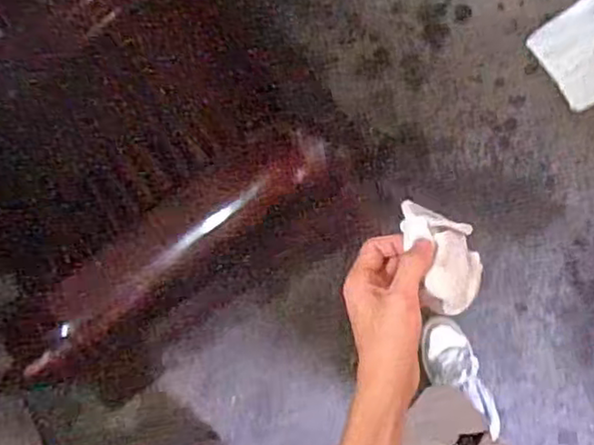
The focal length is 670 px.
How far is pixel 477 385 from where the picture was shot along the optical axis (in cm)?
115.2

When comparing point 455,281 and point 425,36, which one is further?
point 425,36

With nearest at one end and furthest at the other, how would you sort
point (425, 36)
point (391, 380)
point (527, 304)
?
point (391, 380) < point (527, 304) < point (425, 36)

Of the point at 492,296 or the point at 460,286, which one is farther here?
the point at 492,296

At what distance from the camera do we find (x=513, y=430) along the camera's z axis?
1165mm

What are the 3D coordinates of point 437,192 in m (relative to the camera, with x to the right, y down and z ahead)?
(0.283, -0.062, 1.314)

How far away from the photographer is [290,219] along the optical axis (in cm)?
135.1

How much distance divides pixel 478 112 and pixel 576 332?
477 millimetres

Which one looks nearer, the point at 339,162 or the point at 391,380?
the point at 391,380

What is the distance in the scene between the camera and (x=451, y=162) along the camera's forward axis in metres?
1.315

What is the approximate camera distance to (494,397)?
118.8cm

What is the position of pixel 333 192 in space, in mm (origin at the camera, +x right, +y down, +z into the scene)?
(81, -61, 1363)

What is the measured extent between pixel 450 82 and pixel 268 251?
49.3 centimetres

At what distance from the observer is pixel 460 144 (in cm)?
131.1

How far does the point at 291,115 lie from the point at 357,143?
140 mm

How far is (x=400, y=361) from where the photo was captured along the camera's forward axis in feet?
1.549

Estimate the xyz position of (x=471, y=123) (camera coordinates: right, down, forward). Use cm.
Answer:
(35.3, -19.9, 131.1)

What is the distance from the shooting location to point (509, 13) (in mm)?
1300

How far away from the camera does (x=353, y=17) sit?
4.477ft

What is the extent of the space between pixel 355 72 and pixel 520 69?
0.333 metres

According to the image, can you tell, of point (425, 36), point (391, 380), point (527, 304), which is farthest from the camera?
point (425, 36)

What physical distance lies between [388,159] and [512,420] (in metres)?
0.567

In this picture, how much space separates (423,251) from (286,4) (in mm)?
973
